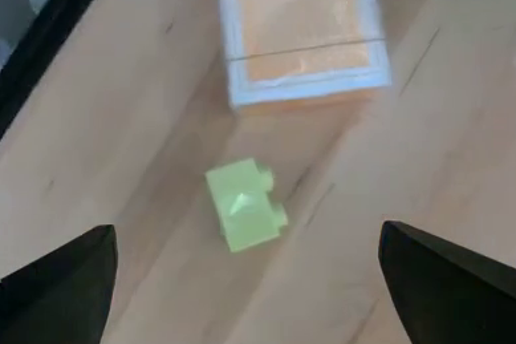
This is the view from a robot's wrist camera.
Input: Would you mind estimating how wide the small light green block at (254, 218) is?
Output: 2.0 cm
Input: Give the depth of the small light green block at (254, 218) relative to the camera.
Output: 16.2 cm
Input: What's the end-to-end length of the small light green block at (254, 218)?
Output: 3.2 cm
